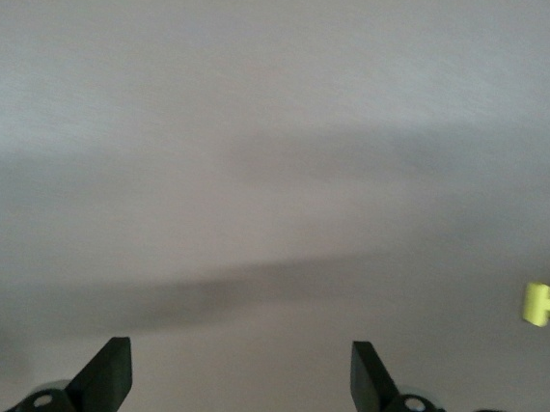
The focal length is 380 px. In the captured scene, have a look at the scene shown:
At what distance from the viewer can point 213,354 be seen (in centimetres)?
24.7

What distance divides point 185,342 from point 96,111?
0.153m

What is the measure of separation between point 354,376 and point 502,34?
22.4 centimetres

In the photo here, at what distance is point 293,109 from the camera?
226 millimetres

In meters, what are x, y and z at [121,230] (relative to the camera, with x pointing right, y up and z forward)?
(-0.094, -0.015, 0.224)

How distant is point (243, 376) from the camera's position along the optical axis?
253 mm

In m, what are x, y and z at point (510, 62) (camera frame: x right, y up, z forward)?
(0.148, 0.090, 0.240)

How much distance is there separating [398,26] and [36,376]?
1.032ft

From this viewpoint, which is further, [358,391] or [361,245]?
[361,245]

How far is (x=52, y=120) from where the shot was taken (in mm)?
208

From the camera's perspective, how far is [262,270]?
0.241 m

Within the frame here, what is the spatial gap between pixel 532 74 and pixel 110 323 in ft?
1.026

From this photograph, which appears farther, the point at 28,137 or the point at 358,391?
the point at 28,137

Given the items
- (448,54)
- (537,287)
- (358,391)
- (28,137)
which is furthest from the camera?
(537,287)

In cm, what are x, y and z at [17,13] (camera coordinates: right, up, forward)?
(-13.6, 10.2, 19.6)

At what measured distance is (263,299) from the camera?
24.5 cm

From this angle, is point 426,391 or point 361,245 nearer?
point 361,245

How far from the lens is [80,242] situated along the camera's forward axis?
0.729 ft

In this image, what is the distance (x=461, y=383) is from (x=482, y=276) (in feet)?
0.281

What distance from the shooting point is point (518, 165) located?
0.254 m

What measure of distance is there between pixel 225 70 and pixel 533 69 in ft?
0.638

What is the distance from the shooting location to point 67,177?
0.214 meters

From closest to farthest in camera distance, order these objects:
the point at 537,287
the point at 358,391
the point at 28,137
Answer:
1. the point at 358,391
2. the point at 28,137
3. the point at 537,287
